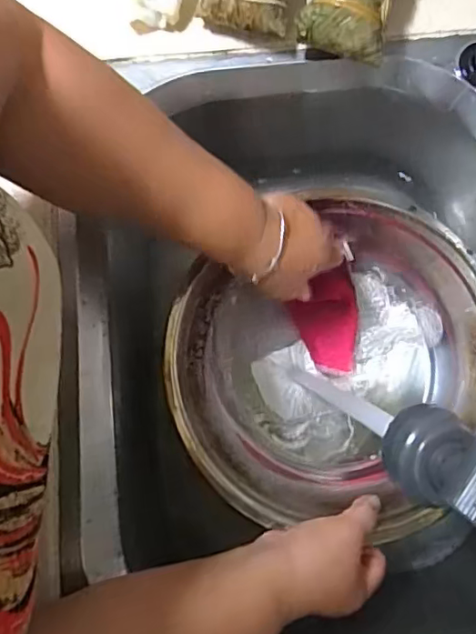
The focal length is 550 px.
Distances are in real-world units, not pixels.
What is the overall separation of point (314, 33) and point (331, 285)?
245 millimetres

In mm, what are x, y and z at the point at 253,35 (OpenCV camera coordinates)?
(14, -245, 452)

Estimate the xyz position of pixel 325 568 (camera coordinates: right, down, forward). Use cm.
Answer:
(6.2, 16.8, 39.8)

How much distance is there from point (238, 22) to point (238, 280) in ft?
0.804

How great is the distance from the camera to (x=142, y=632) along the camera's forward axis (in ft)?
1.148

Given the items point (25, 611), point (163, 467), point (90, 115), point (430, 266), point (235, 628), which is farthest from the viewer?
point (163, 467)

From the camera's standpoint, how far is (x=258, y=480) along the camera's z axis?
493mm

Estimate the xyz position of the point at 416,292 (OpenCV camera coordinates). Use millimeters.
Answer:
(185, -27, 556)

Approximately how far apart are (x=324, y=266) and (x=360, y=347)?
129 millimetres

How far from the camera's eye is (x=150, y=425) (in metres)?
0.629

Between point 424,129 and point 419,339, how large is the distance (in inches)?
8.54

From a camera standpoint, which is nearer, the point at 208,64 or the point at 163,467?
the point at 208,64

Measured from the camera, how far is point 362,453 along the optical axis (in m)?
0.548

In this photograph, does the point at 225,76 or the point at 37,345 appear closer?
the point at 37,345

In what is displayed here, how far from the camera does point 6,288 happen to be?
0.228 meters

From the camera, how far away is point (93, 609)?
36.3 centimetres

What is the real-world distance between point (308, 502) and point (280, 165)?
349 millimetres

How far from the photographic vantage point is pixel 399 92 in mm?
478

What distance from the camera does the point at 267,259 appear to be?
0.421 meters

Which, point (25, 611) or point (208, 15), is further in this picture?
point (208, 15)

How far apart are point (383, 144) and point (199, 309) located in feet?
0.928

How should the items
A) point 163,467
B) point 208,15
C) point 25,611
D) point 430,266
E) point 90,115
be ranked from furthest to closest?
1. point 163,467
2. point 430,266
3. point 208,15
4. point 90,115
5. point 25,611

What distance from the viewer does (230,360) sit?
56.1cm
